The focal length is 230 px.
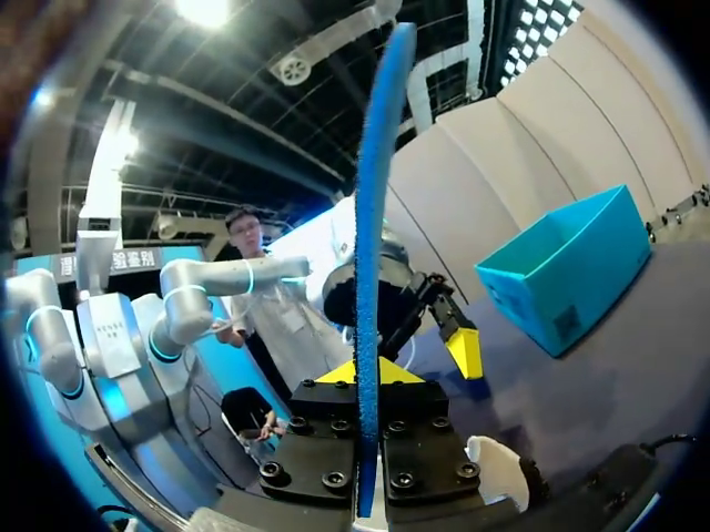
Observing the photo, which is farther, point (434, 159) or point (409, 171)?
point (409, 171)

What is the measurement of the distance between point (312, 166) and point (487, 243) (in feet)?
17.51

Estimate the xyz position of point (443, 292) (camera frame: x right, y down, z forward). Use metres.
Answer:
(0.067, 0.018, 0.208)

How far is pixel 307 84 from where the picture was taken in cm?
323.6

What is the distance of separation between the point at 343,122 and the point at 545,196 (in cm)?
481.2

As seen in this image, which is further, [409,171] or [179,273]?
[409,171]

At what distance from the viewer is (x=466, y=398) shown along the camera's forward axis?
32.5cm

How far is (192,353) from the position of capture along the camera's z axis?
0.56m

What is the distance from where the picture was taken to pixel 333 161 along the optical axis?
18.993 ft

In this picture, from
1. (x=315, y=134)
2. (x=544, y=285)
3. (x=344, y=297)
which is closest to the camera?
(x=344, y=297)

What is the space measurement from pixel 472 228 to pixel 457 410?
1.59 metres

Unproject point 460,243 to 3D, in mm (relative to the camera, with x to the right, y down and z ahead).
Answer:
(699, -227, 1719)

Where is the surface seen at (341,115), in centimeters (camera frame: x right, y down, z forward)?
(-67.6, -355.0, 440.9)

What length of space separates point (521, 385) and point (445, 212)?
1.64 m

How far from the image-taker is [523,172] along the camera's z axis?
146.5 centimetres

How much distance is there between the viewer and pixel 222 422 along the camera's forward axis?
1.48 metres

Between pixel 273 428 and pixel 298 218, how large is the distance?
615.0 cm

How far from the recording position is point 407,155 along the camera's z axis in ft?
5.79

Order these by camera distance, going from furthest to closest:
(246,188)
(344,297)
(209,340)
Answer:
(246,188) > (209,340) > (344,297)

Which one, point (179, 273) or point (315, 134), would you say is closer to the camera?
point (179, 273)

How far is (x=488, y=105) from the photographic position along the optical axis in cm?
149.4

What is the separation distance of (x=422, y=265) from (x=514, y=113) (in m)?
1.70

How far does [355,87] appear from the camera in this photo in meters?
3.75
